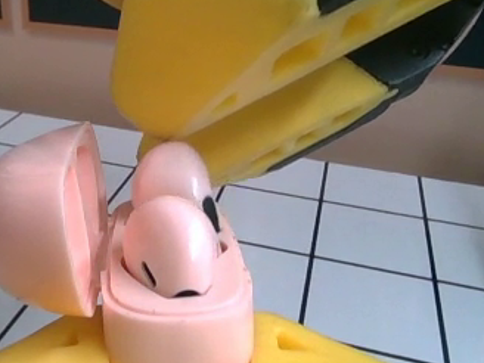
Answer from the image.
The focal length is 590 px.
> Where should a robot be, right or left of the lid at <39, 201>, to pull it away from the side edge of the picture it's nearest?
right
> If the image is given a quarter turn counterclockwise, would the lid end up below or above the earbud at <170, 238>?
below
